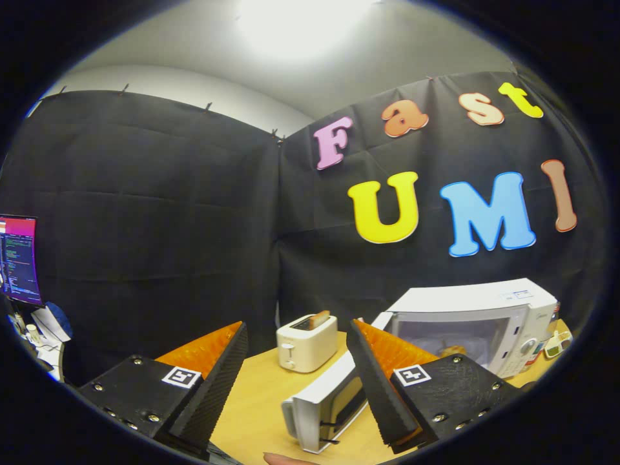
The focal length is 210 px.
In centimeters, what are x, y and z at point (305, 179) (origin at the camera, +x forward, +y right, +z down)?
(109.0, -2.0, -32.4)

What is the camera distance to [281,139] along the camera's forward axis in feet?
4.21

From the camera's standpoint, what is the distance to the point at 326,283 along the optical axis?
3.033ft

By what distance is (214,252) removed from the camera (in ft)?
2.83

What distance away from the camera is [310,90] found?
1.87 metres

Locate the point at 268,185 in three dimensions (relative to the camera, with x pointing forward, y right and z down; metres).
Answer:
(1.153, -0.229, -0.305)

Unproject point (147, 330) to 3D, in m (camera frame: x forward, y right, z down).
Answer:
(0.558, -0.636, 0.440)

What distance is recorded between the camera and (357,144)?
3.030 feet

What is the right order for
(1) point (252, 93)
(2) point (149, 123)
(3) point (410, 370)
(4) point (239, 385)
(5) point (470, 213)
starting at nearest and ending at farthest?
(3) point (410, 370) → (4) point (239, 385) → (5) point (470, 213) → (2) point (149, 123) → (1) point (252, 93)

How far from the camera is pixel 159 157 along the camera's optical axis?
0.70 meters

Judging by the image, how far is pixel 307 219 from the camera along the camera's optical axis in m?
1.03

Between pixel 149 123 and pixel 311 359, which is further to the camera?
pixel 149 123

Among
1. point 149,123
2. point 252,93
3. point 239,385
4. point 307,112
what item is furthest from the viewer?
point 307,112

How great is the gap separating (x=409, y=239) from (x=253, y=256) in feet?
2.33

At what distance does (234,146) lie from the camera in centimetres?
101.6

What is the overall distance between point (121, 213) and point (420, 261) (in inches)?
44.94

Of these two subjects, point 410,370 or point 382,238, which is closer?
point 410,370

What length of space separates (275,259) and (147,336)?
78.0 centimetres

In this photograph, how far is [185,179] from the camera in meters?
0.80

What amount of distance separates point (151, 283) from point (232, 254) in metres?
0.40

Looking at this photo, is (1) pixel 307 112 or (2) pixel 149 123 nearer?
(2) pixel 149 123

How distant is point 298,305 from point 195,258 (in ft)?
1.84

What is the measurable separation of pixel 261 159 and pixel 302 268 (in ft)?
2.43
